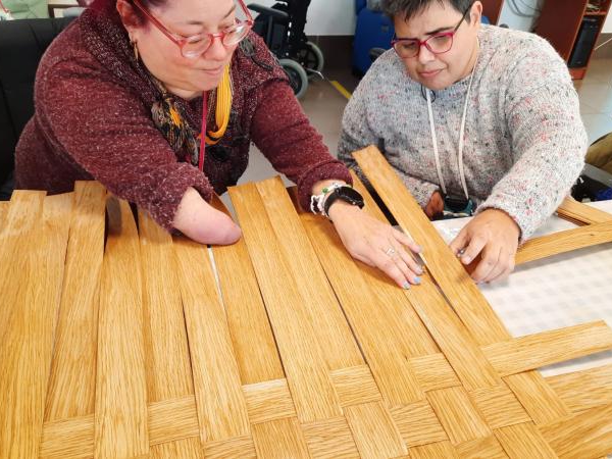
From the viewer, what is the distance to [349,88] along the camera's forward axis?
4375 mm

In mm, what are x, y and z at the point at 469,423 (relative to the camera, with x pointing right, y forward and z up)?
(227, 654, -269)

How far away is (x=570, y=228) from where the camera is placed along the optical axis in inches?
42.0

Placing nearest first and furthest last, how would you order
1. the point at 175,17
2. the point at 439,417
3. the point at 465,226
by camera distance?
the point at 439,417, the point at 175,17, the point at 465,226

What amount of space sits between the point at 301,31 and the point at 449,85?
295cm

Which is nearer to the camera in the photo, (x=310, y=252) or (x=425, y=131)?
(x=310, y=252)

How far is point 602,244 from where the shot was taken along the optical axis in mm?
1042

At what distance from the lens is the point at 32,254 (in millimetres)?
874

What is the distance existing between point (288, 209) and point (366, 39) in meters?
3.66

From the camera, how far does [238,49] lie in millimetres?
1144

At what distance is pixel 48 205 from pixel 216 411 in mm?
603

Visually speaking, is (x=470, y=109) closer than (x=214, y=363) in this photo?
No

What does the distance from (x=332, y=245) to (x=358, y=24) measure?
386 cm

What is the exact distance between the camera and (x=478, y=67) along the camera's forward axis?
4.03 feet

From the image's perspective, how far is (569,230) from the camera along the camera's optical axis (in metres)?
1.03

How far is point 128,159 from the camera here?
92 centimetres

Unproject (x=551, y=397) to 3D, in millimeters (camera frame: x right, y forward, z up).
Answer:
(359, 689, -246)

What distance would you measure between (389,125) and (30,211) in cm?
94

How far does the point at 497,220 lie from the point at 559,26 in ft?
15.6

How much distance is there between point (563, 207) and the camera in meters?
1.11

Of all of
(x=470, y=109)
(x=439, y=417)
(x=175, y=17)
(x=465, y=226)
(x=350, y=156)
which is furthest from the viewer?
(x=350, y=156)

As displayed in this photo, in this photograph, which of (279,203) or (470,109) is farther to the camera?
(470,109)

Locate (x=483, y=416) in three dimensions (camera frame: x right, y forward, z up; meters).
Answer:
(0.25, 0.67, -0.26)
